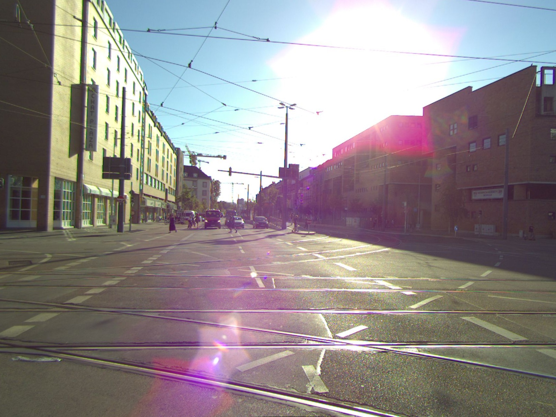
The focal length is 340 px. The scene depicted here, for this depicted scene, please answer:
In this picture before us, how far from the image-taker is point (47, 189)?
25280 mm

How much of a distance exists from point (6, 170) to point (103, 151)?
12540 mm

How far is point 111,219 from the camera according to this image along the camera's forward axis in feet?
113

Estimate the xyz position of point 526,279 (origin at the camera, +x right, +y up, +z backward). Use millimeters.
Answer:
(6876, -1875, -9132)

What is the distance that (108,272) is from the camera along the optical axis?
9110mm

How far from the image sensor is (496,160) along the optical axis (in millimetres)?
44684

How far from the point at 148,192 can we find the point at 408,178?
48.7 meters

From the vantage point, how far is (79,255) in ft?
41.3

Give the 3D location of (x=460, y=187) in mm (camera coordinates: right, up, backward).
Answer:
(24644, 2769, -45208)

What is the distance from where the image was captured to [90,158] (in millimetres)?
33457

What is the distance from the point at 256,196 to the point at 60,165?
146 ft

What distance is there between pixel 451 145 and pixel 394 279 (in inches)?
2062

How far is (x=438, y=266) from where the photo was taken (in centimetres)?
1097

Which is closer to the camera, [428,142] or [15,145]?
[15,145]

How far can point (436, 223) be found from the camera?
183ft

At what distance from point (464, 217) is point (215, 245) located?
44.8 m

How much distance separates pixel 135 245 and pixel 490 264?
15349 mm

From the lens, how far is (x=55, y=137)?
86.0ft

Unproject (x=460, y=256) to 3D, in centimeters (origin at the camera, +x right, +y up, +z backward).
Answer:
(779, -198, -1427)

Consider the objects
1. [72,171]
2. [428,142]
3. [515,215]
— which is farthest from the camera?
[428,142]

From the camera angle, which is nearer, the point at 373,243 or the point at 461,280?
the point at 461,280

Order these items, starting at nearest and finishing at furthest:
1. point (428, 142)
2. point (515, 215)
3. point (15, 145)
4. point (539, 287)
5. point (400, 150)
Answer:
point (539, 287)
point (15, 145)
point (515, 215)
point (428, 142)
point (400, 150)

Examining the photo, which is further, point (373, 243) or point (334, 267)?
point (373, 243)
